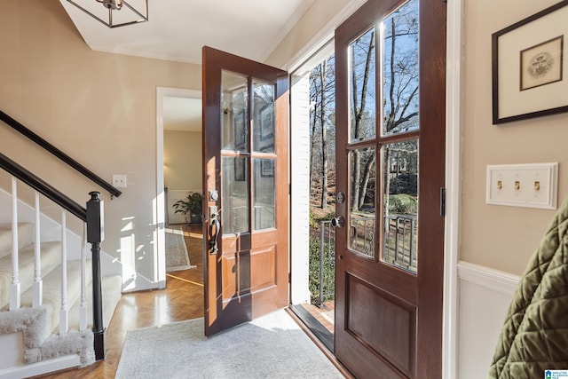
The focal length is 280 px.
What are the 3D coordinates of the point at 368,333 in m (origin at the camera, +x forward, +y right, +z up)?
(1.51, 0.46, -0.77)

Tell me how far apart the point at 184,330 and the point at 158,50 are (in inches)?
106

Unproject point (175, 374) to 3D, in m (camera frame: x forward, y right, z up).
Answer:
(1.67, -0.65, -1.10)

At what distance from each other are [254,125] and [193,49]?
4.33 ft

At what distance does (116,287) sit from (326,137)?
334cm

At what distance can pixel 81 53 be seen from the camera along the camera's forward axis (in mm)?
2758

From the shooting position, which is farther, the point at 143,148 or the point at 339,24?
the point at 143,148

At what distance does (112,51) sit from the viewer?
2.84m

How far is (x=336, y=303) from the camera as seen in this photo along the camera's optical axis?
178cm

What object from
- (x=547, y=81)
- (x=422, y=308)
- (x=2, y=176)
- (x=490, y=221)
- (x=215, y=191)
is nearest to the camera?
(x=547, y=81)

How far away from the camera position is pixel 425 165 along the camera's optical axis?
3.80 ft

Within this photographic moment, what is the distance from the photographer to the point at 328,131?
435 centimetres

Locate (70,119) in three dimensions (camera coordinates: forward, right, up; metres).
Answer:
(2.74, -2.09, 0.69)

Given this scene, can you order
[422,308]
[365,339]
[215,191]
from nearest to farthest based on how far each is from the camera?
[422,308] → [365,339] → [215,191]

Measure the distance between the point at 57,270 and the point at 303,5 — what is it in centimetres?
299

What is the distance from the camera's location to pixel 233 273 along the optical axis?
2.16 m

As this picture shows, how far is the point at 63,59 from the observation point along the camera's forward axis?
2.71m

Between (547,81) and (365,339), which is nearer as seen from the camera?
(547,81)

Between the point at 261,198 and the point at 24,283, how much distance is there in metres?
1.72

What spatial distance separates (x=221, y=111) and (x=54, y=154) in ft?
6.05

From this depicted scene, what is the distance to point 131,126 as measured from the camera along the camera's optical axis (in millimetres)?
2928

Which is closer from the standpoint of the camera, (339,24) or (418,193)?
(418,193)

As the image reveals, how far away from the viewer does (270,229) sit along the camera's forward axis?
2.38 m
